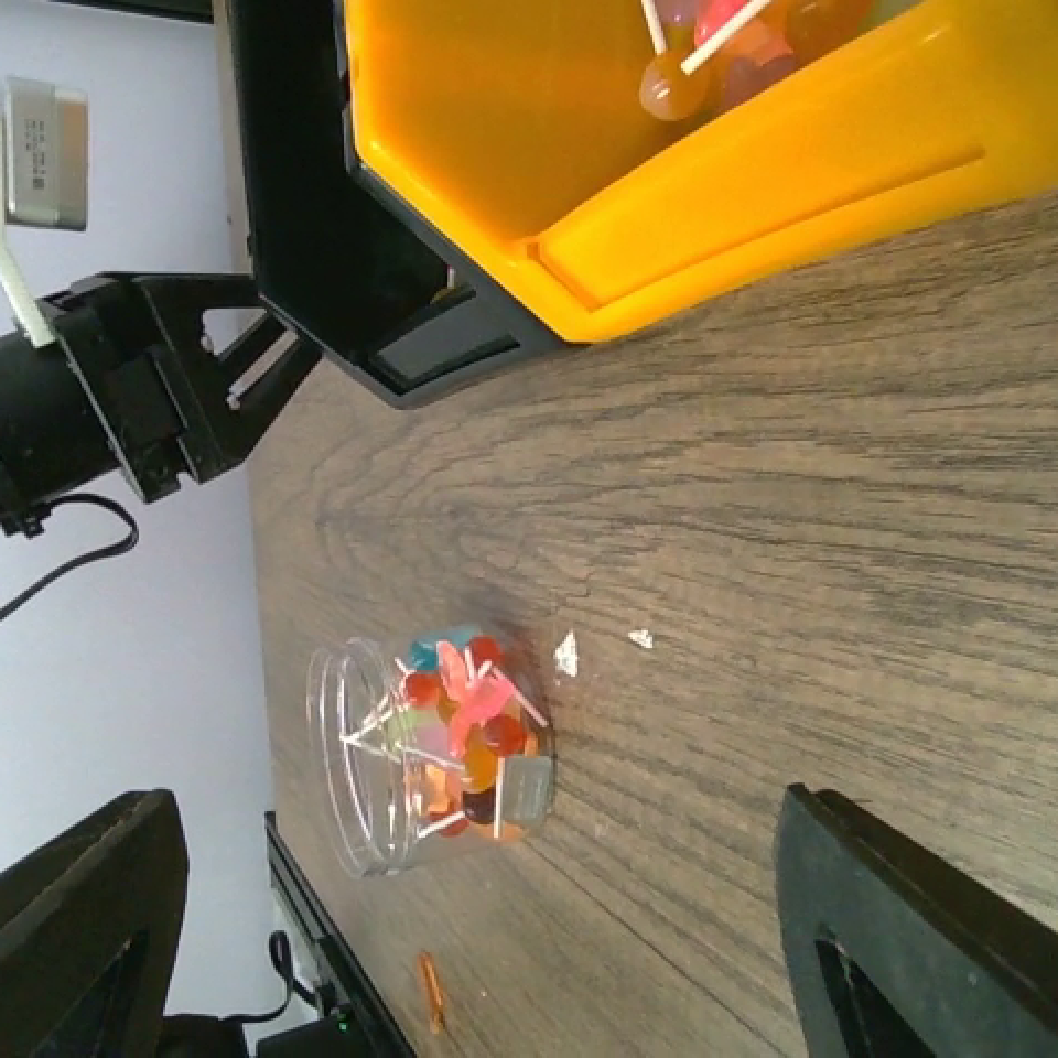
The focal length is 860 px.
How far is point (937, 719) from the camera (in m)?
0.158
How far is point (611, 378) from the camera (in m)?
0.242
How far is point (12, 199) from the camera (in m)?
0.262
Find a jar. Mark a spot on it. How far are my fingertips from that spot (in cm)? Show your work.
Where the fingertips would meet: pixel (479, 839), depth ~ 9.5 cm
Jar: pixel (428, 726), depth ~ 30.4 cm
Forward = object depth - fingertip depth = 30.4 - 9.5 = 20.9 cm
Right of the fingertips ~ -1.4 cm
Down from the fingertips ~ 3.5 cm
Total distance = sqrt(forward**2 + right**2 + down**2) = sqrt(20.9**2 + (-1.4)**2 + 3.5**2) = 21.2 cm
